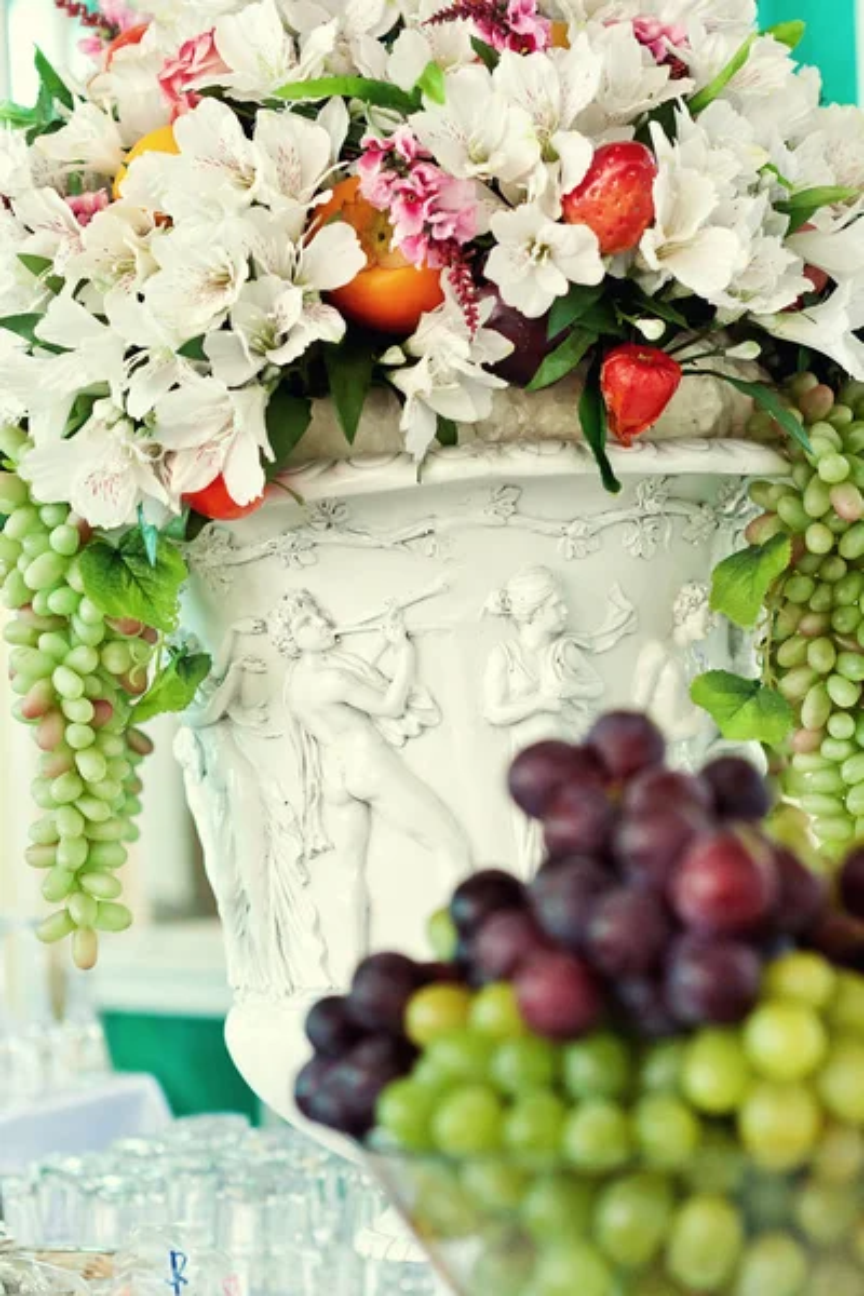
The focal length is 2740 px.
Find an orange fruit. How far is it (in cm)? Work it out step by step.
Position in the image: (383, 268)
Edges: (338, 184), (411, 331)
Apparent span = √((411 - 338)² + (331 - 184)²) = 164 px
Physical span ≈ 8.9 cm
Distance from the camera = focal length × physical span / apparent span = 2740 × 8.9 / 164 = 148.7 cm
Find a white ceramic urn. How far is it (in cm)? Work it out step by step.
Position in the image: (430, 685)
Edges: (223, 925), (690, 439)
Apparent span = √((690 - 223)² + (925 - 439)²) = 674 px
Physical span ≈ 38.0 cm
Distance from the camera = focal length × physical span / apparent span = 2740 × 38.0 / 674 = 154.5 cm
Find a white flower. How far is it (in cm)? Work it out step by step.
Position in the image: (687, 227)
Edges: (657, 128), (709, 299)
Apparent span = √((709 - 657)² + (299 - 128)²) = 179 px
Physical span ≈ 9.5 cm
Distance from the camera = focal length × physical span / apparent span = 2740 × 9.5 / 179 = 145.4 cm
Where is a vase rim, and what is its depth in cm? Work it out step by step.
Position in the image: (530, 463)
Edges: (279, 476), (780, 454)
Apparent span = √((780 - 279)² + (476 - 454)²) = 501 px
Physical span ≈ 27.6 cm
Distance from the camera = focal length × physical span / apparent span = 2740 × 27.6 / 501 = 150.9 cm
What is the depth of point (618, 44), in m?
1.473
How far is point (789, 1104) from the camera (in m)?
0.985
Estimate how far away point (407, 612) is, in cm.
152.9
